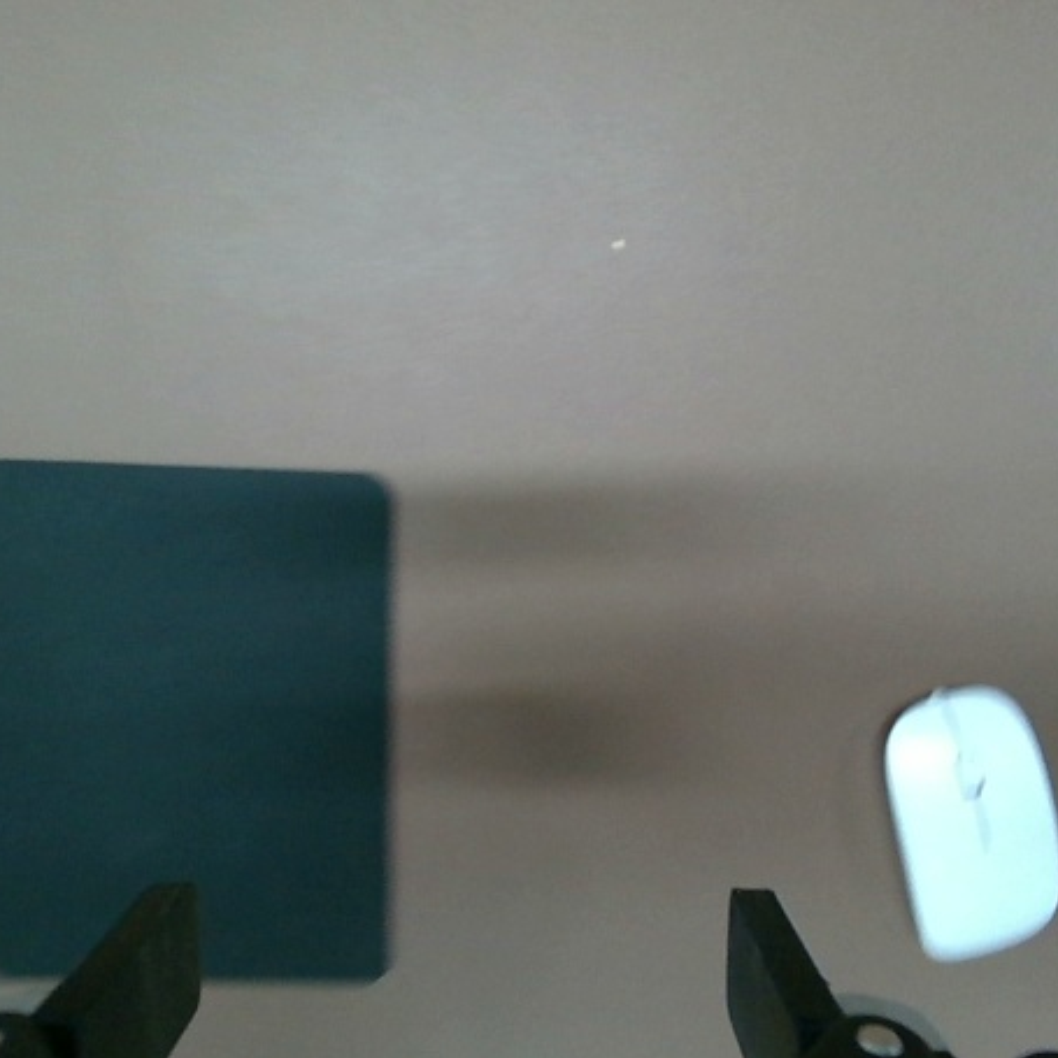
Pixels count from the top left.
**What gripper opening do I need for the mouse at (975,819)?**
~6.4cm

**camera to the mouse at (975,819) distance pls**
~34.4cm

